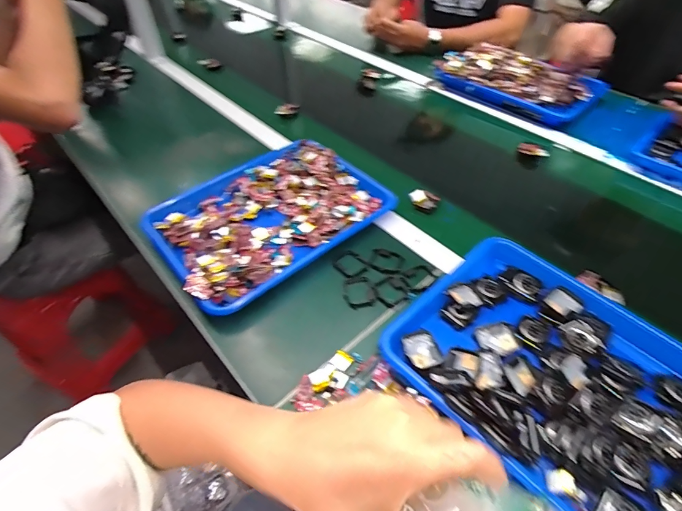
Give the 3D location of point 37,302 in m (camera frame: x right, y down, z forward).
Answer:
(-0.783, 0.123, 0.970)

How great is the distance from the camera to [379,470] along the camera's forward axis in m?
0.209

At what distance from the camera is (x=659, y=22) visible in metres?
0.833

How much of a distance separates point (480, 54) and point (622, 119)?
13.63 inches

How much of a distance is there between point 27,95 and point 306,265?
19.27 inches

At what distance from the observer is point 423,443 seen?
214mm

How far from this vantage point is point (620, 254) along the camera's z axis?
1060 millimetres

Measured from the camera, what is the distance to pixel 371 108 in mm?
1657

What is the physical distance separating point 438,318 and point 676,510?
0.252 meters

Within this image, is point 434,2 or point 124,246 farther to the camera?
point 434,2

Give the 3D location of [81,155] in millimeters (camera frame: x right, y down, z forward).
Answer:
(-663, -255, 960)

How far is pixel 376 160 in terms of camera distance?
1855 mm

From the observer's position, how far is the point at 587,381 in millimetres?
380

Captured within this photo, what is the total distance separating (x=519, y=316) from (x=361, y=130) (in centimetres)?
144.7

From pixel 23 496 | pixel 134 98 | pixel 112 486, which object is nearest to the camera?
pixel 23 496

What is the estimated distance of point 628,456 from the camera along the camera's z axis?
342mm

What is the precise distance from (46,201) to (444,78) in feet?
3.536

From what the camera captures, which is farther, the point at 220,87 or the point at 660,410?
the point at 220,87

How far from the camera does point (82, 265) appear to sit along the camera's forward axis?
99.3 cm

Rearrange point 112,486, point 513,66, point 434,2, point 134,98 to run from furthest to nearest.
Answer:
point 434,2 > point 134,98 > point 513,66 > point 112,486

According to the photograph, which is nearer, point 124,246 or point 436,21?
point 124,246

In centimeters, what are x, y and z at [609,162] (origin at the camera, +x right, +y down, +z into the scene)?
(49.8, -17.4, 69.7)

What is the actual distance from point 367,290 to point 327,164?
252 mm
